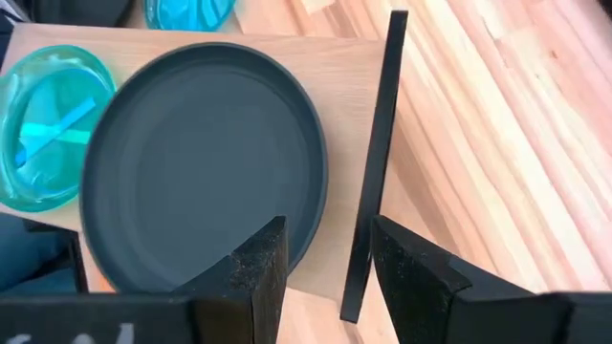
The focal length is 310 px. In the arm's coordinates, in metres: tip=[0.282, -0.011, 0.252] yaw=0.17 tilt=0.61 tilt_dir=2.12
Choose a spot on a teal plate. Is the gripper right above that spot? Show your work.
Teal plate: pixel (48, 124)
Spot straight below the gripper: (356, 231)
Offset right in the picture ≈ -0.290 m
Offset up in the picture ≈ 0.100 m
Picture right, in the arm's axes = (cos(yaw), sin(yaw)) = (cos(0.17), sin(0.17)) = (0.986, 0.169)
Picture up, in the arm's axes = (-sin(yaw), cos(yaw)) = (-0.169, 0.986)
Move = offset right * picture right + offset up * picture up = -0.290 * (0.986, 0.169) + 0.100 * (-0.169, 0.986) = (-0.303, 0.050) m
Goal = tip + move = (0.282, -0.011) + (-0.303, 0.050) = (-0.021, 0.039) m
Distance to move = sqrt((-0.303)^2 + 0.050^2) = 0.307 m
Lined up (within 0.02 m)? 0.307 >= 0.02, so no
